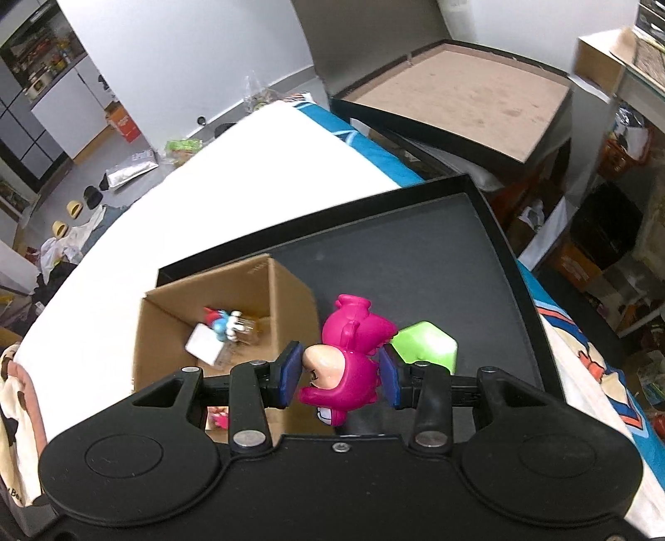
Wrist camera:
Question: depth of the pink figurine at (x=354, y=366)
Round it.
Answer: 13 centimeters, roughly.

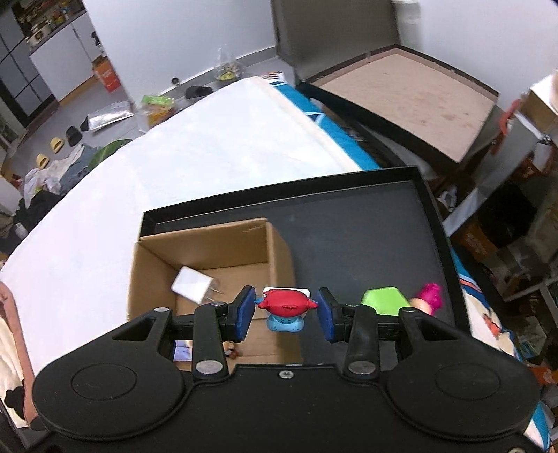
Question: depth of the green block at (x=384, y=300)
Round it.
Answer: 25 centimeters, roughly.

